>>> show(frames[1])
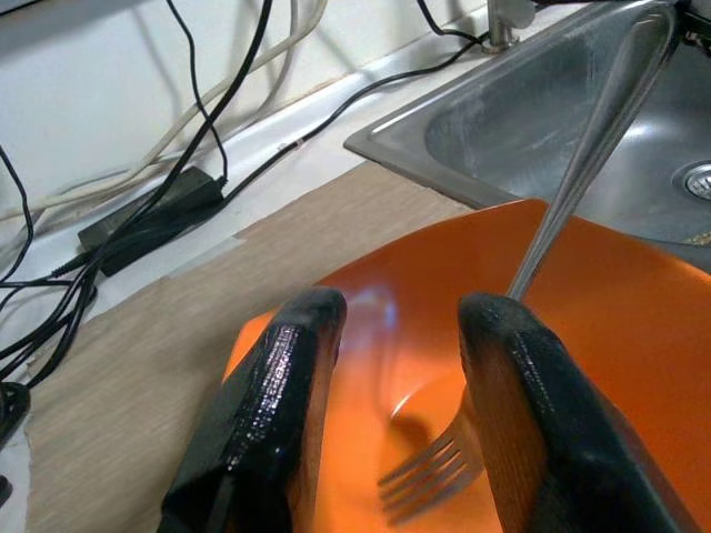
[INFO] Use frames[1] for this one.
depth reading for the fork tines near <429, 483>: 193 mm
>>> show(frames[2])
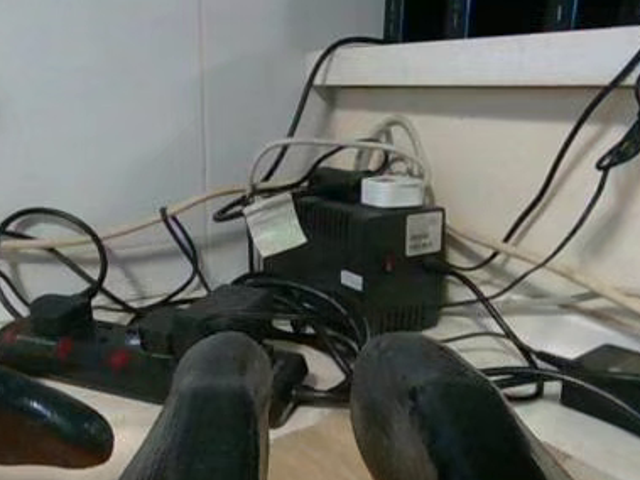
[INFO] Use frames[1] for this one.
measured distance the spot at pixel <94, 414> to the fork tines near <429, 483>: 224 mm
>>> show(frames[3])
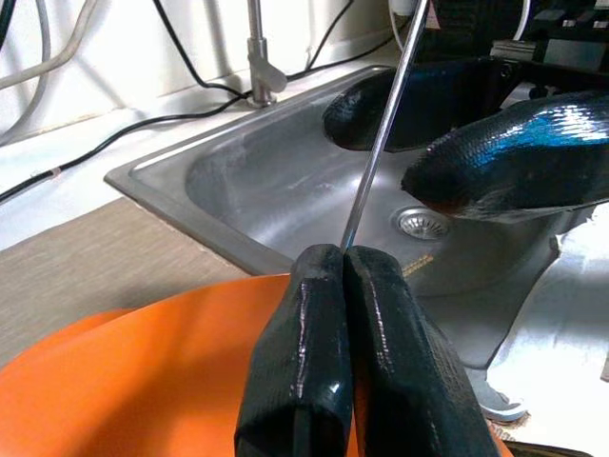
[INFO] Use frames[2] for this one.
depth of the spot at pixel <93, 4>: 617 mm
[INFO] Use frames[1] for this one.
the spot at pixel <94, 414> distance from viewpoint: 291 mm
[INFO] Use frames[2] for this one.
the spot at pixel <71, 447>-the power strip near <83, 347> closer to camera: The spot at pixel <71, 447>
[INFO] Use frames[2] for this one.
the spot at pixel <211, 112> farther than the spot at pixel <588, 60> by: 214 mm
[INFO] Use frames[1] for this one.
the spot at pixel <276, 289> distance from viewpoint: 333 mm
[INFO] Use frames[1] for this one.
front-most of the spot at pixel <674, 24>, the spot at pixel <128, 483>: The spot at pixel <674, 24>
